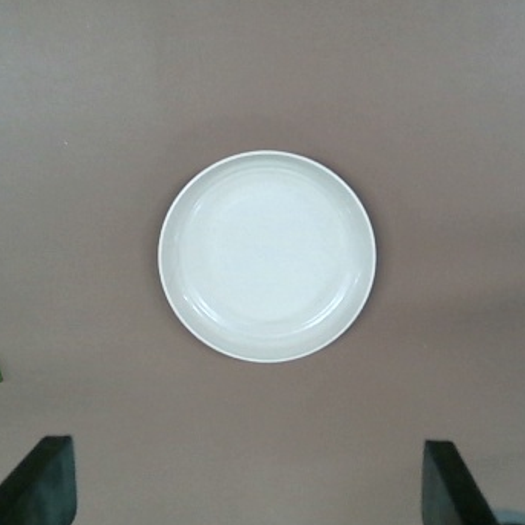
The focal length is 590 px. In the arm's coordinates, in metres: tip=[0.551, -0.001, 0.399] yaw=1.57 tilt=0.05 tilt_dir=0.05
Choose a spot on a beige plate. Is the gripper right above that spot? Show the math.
Beige plate: at (267, 257)
Going straight down, the gripper lands at: (276, 231)
Gap right in the picture ~ -0.009 m
Gap up in the picture ~ -0.025 m
Picture right, in the arm's axes = (cos(yaw), sin(yaw)) = (cos(1.57), sin(1.57)) = (0.001, 1.000)
Picture up, in the arm's axes = (-sin(yaw), cos(yaw)) = (-1.000, 0.001)
Move = gap right * picture right + gap up * picture up = -0.009 * (0.001, 1.000) + (-0.025) * (-1.000, 0.001) = (0.025, -0.009) m
Target = tip + move = (0.551, -0.001) + (0.025, -0.009) = (0.576, -0.010) m
Distance to move = sqrt(0.025**2 + (-0.009)**2) = 0.027 m
Lined up (within 0.02 m)? 0.027 >= 0.02, so no
